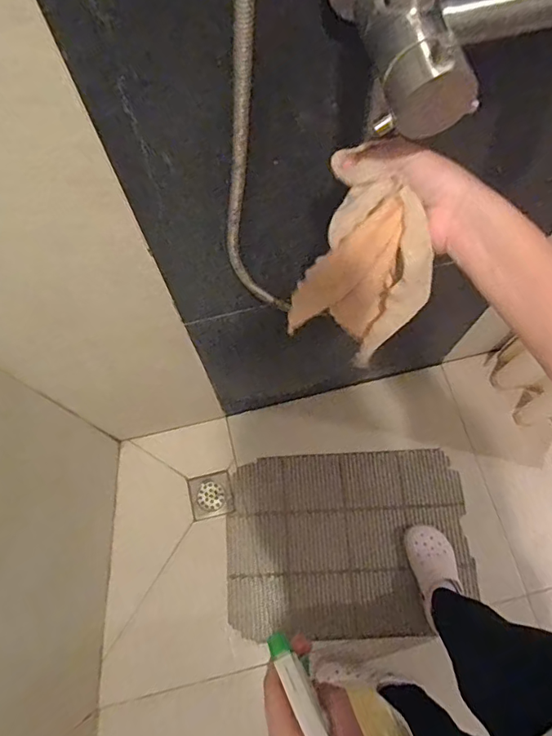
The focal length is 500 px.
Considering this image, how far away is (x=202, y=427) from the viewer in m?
1.274

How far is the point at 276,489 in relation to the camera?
49.23 inches

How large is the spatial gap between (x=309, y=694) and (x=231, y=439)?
0.938 metres

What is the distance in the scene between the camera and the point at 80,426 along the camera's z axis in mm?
1018

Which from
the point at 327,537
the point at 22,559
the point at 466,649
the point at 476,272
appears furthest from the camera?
the point at 327,537

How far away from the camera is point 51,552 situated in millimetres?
867

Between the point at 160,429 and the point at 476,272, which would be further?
the point at 160,429

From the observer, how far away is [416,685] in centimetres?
102.4

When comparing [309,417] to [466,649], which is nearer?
[466,649]

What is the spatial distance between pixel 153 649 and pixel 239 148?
43.31 inches

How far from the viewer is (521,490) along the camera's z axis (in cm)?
123.2

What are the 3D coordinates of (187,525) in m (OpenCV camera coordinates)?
(-0.214, 0.380, 1.213)

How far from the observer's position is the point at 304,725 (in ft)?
1.091

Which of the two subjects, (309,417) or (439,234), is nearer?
(439,234)

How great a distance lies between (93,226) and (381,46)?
342 mm

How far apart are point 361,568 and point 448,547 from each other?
20.8 centimetres

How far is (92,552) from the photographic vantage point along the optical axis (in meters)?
1.071

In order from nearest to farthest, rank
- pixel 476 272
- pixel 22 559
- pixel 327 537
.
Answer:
1. pixel 476 272
2. pixel 22 559
3. pixel 327 537

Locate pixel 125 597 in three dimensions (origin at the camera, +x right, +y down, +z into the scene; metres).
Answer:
(-0.343, 0.523, 1.143)

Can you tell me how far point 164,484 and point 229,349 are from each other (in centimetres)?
39.0

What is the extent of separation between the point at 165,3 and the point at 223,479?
1.056 m

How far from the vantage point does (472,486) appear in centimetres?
123.4

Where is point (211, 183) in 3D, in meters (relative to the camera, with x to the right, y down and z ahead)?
(-0.064, -0.183, 0.498)
